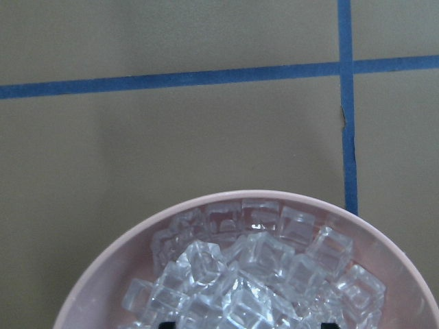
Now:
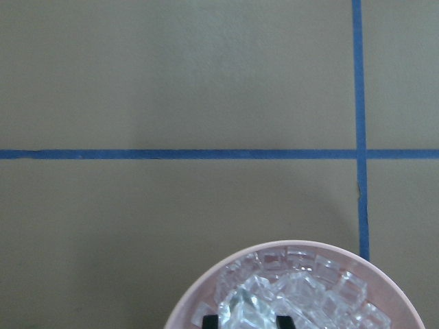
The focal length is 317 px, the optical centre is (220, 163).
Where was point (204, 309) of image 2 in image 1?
[139, 287]
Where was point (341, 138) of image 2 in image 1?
[319, 47]
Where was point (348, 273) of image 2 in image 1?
[327, 229]
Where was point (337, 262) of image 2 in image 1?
[311, 215]
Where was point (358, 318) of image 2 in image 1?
[341, 286]
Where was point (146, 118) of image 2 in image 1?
[45, 36]
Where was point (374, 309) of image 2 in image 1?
[362, 271]
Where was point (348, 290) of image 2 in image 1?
[327, 251]
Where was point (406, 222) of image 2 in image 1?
[405, 155]
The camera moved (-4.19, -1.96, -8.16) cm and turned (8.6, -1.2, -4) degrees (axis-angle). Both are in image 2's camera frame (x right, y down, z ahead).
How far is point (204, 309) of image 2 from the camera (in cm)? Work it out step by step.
Same point in image 1: (139, 287)
Lens distortion: small
Corrected for the turn = (139, 287) rotated by (-8.6, 1.2, 4) degrees = (130, 338)
Shift in x = 130 − 204 = -74 px
Pixels from centre = 130 − 220 = -90 px
Depth = (focal length × move right − pixels from centre × move ahead) / shift = (317 × (-4.19) − (-90) × (-8.16)) / (-74) = (-1328.23 − 734.4) / (-74) = -2062.63 / (-74) = 27.9 cm
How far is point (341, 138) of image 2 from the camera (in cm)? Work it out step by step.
Same point in image 1: (319, 47)
Lens distortion: small
Corrected for the turn = (319, 47) rotated by (-8.6, 1.2, 4) degrees = (328, 105)
Shift in y = 105 − 138 = -33 px
Pixels from centre = 105 − 163 = -58 px
Depth = (focal length × move down − pixels from centre × move ahead) / shift = (317 × (-1.96) − (-58) × (-8.16)) / (-33) = (-621.32 − 473.28) / (-33) = -1094.6 / (-33) = 33.2 cm
